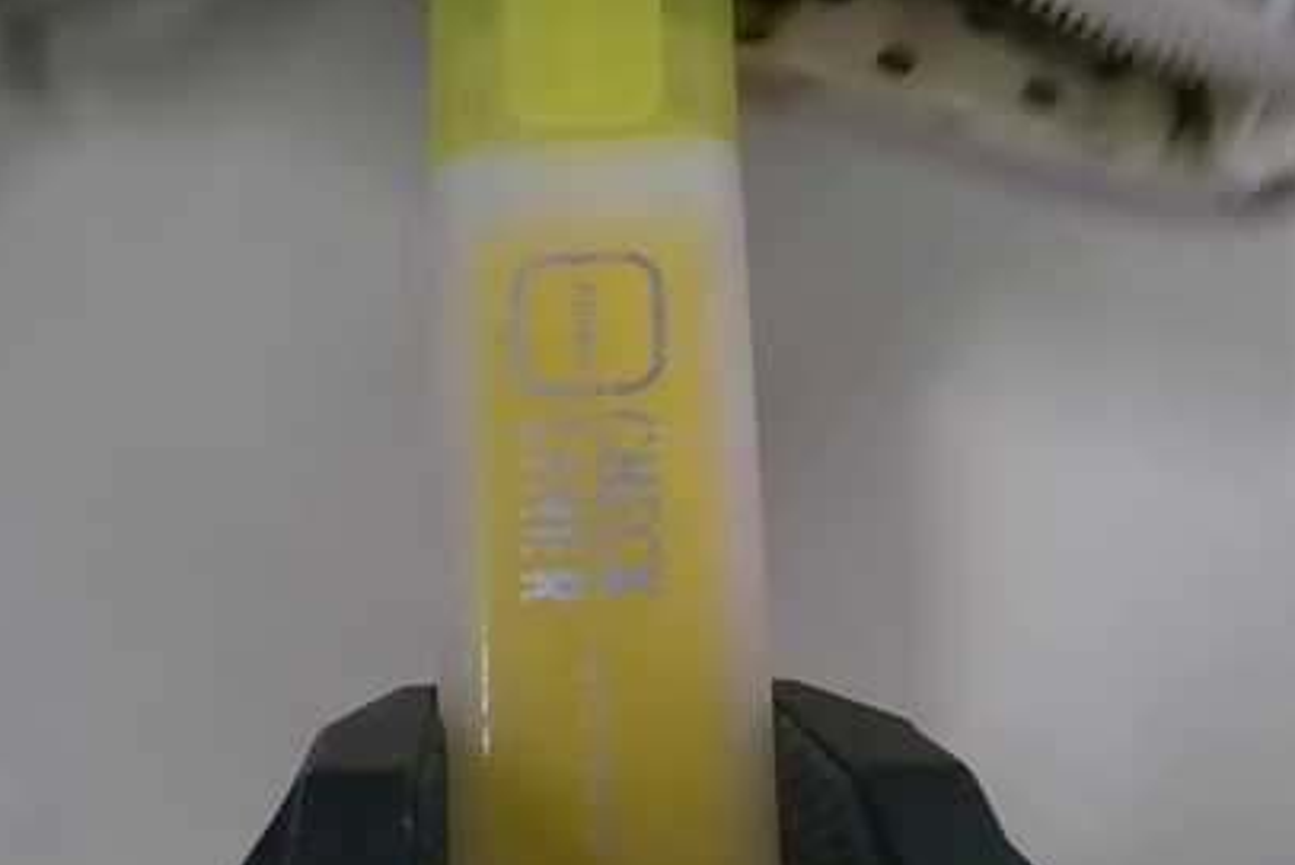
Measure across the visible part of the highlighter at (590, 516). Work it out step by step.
Physical span ≈ 2.2 cm
Edges: (454, 524), (757, 507)
Span in the image = sqrt((757 - 454)^2 + (524 - 507)^2) = 303 px
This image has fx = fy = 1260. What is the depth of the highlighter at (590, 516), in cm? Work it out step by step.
Distance = focal length * physical span / span in the image = 1260 * 2.2 / 303 = 9.1 cm
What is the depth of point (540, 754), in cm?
8.7
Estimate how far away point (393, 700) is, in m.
0.088
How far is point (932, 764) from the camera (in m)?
0.076
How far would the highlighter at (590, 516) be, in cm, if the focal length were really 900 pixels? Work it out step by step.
Distance = focal length * physical span / span in the image = 900 * 2.2 / 303 = 6.5 cm
